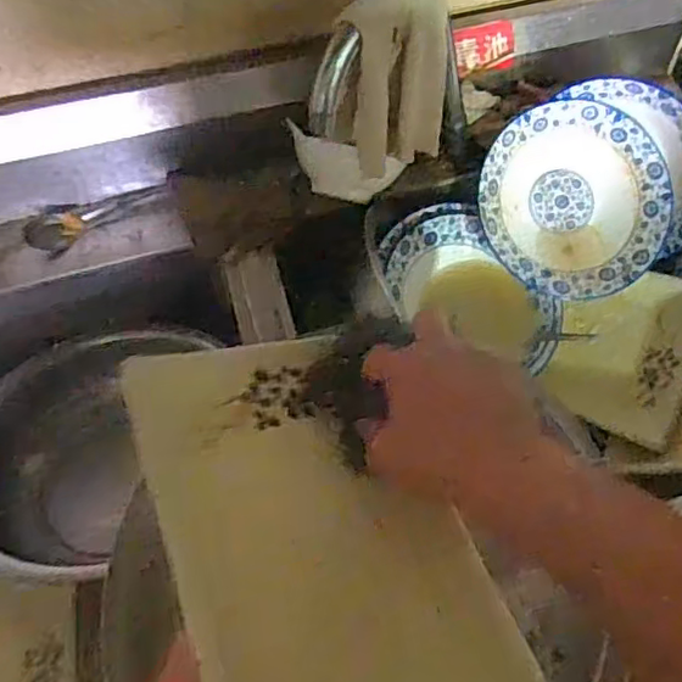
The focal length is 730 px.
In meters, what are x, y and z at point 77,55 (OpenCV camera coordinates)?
(-0.259, -0.284, 0.724)

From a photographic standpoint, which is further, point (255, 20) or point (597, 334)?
point (597, 334)

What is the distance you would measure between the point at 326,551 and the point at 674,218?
577mm

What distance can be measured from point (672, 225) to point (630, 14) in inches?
10.82

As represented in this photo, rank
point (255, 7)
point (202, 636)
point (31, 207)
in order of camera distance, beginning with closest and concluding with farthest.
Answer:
point (202, 636) → point (255, 7) → point (31, 207)

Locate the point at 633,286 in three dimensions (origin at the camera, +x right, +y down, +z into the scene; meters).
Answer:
(0.355, -0.065, 0.852)

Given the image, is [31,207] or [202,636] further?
[31,207]

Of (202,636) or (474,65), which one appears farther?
(474,65)

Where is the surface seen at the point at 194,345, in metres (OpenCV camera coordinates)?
(-0.155, -0.002, 0.844)

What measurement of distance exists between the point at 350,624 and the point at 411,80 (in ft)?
1.44

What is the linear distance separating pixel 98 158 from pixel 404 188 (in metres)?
0.34

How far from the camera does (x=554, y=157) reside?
84.3 cm

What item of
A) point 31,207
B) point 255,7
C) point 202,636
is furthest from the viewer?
point 31,207

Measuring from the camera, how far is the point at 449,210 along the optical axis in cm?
85.3

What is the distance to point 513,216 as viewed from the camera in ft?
2.77

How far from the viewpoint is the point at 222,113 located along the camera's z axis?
0.81 m

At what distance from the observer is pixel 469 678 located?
0.47m

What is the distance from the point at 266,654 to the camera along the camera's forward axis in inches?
16.72

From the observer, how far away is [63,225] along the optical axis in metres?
0.83

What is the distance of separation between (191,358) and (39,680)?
0.49 meters

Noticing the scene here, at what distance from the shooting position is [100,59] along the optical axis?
0.74 metres

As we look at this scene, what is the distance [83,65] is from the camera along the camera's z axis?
73.5 cm

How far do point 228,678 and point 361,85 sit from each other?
0.45 m
